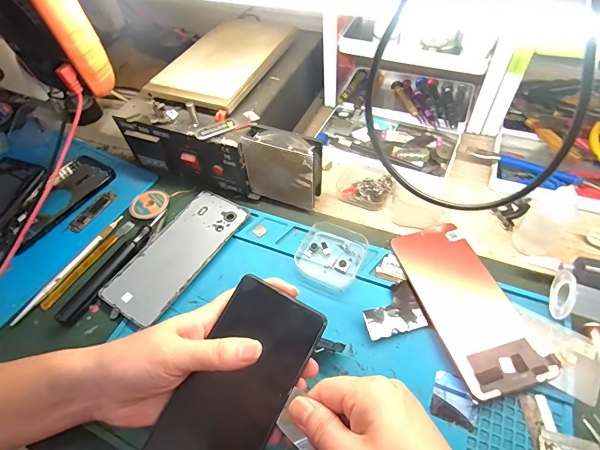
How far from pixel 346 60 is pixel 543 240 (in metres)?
0.327

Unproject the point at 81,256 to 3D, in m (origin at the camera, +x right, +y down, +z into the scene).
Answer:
(-0.242, 0.035, 0.382)

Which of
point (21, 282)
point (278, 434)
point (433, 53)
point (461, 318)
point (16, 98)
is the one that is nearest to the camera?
point (278, 434)

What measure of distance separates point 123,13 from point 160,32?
109 millimetres

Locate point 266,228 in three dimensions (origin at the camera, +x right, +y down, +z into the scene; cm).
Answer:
(-3.8, 0.3, 39.0)

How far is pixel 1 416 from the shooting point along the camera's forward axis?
9.59 inches

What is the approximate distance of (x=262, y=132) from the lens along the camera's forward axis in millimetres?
366

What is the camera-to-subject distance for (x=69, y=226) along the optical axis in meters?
0.411

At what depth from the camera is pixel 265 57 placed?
1.391 feet

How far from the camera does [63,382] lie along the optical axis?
9.54 inches

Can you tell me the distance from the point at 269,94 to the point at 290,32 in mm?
120

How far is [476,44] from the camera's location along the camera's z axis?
0.394 m

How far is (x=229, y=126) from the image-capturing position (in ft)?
1.205

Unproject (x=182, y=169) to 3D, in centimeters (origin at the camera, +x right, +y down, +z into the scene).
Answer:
(-14.9, -7.0, 43.8)

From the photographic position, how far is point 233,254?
14.69 inches

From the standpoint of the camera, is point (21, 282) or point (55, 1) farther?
point (21, 282)

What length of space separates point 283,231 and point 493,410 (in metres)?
0.246

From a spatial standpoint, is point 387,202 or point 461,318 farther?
point 387,202

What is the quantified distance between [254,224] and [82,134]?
1.057ft

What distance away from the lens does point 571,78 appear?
46.0 centimetres

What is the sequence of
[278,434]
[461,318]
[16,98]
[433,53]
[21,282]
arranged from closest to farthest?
[278,434], [461,318], [21,282], [433,53], [16,98]

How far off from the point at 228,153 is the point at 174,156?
0.092 metres

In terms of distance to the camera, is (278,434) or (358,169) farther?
(358,169)
